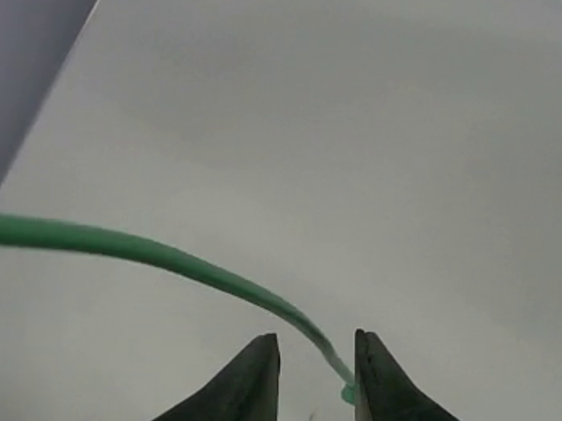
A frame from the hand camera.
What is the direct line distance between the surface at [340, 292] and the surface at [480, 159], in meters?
About 0.106m, straight-line.
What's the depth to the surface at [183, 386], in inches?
It's roughly 16.1in from the lens.
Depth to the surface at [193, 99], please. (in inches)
The camera is 19.9in from the surface at [193, 99].
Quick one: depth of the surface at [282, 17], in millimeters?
Close to 475mm.
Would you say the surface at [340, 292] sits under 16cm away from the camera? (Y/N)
N.
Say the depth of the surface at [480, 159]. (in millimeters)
Depth: 338mm.
